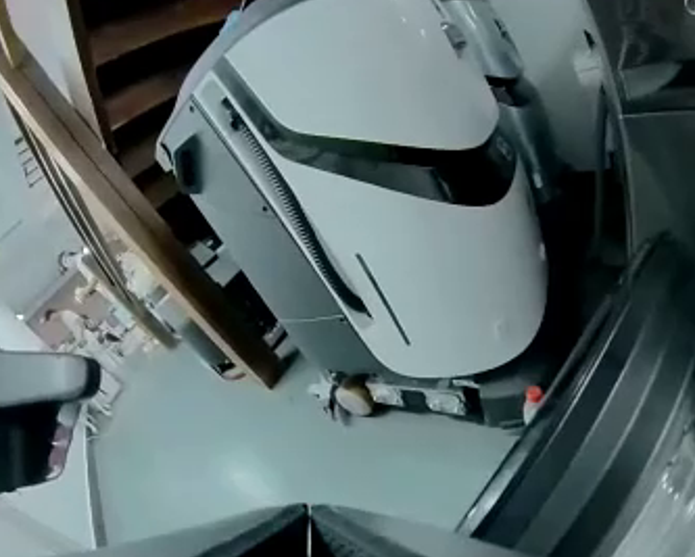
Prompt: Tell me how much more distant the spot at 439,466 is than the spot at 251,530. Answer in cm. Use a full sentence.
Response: Measured from the camera, the spot at 439,466 sits behind the spot at 251,530 by 69.2 cm.

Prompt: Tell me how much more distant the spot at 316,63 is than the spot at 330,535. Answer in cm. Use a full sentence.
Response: Measured from the camera, the spot at 316,63 sits behind the spot at 330,535 by 36.9 cm.

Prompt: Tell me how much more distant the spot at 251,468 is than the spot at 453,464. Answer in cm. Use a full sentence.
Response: Measured from the camera, the spot at 251,468 sits behind the spot at 453,464 by 35.1 cm.

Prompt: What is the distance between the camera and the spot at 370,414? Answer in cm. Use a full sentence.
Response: The spot at 370,414 lies at roughly 102.1 cm from the camera.

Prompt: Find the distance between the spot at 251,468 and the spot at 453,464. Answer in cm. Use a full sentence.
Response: Taking depth into account, the spot at 251,468 and the spot at 453,464 are 82.6 cm apart.

